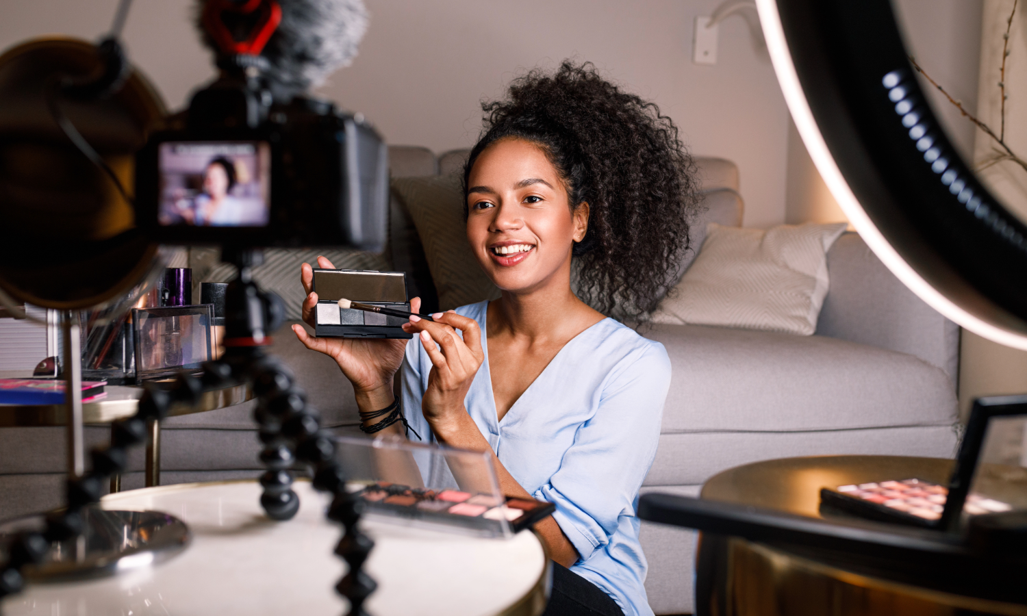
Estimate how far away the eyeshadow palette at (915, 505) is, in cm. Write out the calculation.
Endpoints: (824, 488), (999, 512)
True size ≈ 13.7 cm
Apparent size = √((999 − 824)² + (512 − 488)²) = 177 px
Focal length ≈ 710 px
Depth = focal length × true size / apparent size = 710 × 13.7 / 177 = 55.0 cm
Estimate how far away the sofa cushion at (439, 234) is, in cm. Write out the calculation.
Endpoints: (424, 176), (469, 303)
True size ≈ 35.0 cm
Apparent size = √((469 − 424)² + (303 − 176)²) = 135 px
Depth = focal length × true size / apparent size = 710 × 35.0 / 135 = 184.1 cm
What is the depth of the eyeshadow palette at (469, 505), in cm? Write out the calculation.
Endpoints: (358, 493), (547, 516)
True size ≈ 15.3 cm
Apparent size = √((547 − 358)² + (516 − 493)²) = 190 px
Depth = focal length × true size / apparent size = 710 × 15.3 / 190 = 57.2 cm
